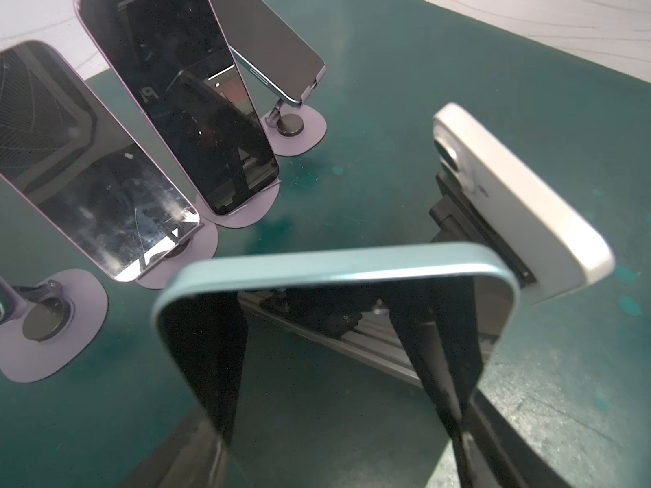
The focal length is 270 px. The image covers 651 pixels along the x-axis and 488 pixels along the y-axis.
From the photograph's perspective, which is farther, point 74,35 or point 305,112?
point 74,35

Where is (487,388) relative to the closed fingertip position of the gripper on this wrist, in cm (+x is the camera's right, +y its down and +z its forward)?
(11.9, 5.3, 10.8)

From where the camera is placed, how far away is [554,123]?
1.047 ft

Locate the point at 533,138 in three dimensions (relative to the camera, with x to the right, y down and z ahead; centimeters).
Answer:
(24.7, -11.8, 31.1)

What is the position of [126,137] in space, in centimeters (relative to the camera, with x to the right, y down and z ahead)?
(-13.9, -7.0, 19.5)

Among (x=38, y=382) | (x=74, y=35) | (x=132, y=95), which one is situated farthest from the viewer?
(x=74, y=35)

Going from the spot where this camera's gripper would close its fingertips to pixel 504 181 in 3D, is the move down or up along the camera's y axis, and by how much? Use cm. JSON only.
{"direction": "up", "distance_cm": 6.5}

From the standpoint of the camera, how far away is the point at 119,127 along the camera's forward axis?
19.4 centimetres

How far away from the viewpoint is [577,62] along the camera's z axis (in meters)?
0.370

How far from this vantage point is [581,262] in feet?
0.223

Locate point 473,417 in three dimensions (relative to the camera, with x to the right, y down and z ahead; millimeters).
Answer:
(41, 44, 75)

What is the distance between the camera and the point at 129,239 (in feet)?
0.654

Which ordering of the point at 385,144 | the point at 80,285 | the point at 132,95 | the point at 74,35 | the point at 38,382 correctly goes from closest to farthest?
the point at 132,95 → the point at 38,382 → the point at 80,285 → the point at 385,144 → the point at 74,35

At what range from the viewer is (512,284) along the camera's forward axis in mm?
57

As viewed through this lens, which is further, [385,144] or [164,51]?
[385,144]

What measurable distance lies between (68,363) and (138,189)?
0.146m

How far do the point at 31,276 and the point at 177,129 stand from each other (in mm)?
212

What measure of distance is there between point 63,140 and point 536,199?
0.848 ft

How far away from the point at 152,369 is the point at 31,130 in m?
0.172

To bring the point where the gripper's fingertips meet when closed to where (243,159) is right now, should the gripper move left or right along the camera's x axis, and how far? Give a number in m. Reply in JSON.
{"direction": "left", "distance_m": 0.069}

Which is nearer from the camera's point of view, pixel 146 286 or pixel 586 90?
pixel 146 286

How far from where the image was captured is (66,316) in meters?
0.240

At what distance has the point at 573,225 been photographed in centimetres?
6.8

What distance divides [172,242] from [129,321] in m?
0.087

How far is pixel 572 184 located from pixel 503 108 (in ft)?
0.402

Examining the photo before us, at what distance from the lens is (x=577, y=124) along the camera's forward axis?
1.041 ft

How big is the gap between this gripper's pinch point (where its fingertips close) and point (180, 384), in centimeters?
17.4
